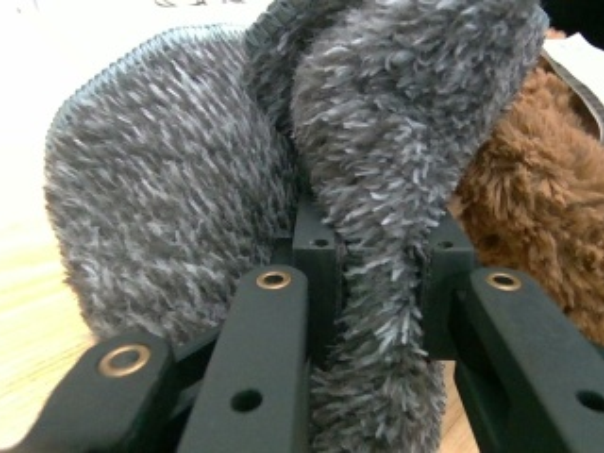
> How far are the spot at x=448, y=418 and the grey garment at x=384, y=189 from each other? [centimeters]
14.5cm.
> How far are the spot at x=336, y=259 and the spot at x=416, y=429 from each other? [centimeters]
3.9cm.
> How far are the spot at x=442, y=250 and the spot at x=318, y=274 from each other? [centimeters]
2.6cm.
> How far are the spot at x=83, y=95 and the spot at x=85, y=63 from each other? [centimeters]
26.2cm.
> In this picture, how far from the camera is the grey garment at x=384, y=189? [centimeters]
8.7cm.
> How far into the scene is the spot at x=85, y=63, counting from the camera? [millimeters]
328mm.
